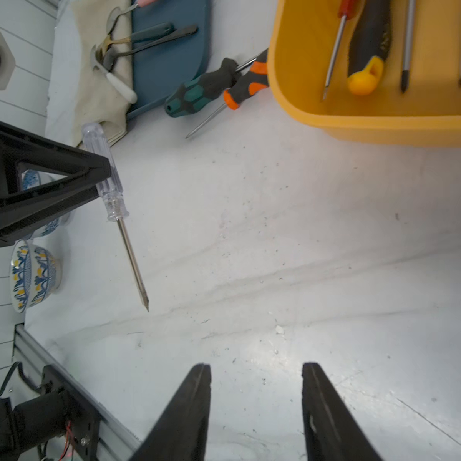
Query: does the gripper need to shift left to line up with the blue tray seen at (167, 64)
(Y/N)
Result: Y
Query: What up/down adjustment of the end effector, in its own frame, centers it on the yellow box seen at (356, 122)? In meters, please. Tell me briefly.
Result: Move the gripper 0.075 m up.
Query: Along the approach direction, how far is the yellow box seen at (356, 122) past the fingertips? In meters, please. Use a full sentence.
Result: Ignoring sideways offset, the yellow box seen at (356, 122) is ahead of the fingertips along the approach axis by 0.084 m.
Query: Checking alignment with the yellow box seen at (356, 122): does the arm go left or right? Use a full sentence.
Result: The yellow box seen at (356, 122) lies to the gripper's right.
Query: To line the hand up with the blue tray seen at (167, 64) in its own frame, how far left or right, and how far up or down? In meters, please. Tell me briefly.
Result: Go 0.119 m left and 0.119 m up.
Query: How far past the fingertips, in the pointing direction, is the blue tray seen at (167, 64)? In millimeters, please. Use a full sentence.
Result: Only counting the approach direction, the blue tray seen at (167, 64) is forward of the fingertip plane by 333 mm.
